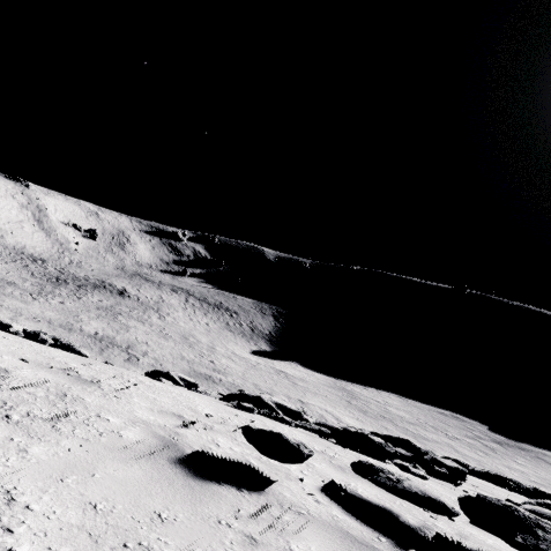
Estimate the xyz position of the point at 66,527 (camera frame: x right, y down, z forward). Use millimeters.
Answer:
(-1056, 1280, 1805)

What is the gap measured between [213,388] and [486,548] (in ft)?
93.1

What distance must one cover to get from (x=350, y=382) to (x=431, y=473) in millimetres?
50048

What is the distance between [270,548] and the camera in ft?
7.32

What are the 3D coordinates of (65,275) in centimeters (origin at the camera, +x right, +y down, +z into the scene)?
(-3721, 38, 6629)

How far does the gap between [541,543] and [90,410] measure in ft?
14.5

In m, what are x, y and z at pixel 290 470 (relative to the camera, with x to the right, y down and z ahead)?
(0.17, 2.17, 3.94)

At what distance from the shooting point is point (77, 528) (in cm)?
182

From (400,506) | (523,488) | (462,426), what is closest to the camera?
(400,506)

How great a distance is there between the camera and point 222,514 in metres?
2.44

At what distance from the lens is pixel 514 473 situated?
3164 cm

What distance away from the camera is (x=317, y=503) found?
3277 mm

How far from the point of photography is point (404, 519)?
3723mm

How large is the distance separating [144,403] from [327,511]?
265 centimetres

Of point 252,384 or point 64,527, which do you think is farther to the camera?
point 252,384

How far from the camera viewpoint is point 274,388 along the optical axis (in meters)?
36.9

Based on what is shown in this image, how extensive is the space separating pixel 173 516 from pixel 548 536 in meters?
3.45

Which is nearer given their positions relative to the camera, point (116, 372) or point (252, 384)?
point (116, 372)

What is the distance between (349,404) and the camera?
129ft

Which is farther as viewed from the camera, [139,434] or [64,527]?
[139,434]

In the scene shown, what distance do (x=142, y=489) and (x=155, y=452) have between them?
0.75m

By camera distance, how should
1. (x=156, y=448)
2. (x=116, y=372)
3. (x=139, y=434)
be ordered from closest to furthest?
(x=156, y=448) → (x=139, y=434) → (x=116, y=372)

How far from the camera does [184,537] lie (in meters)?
2.03
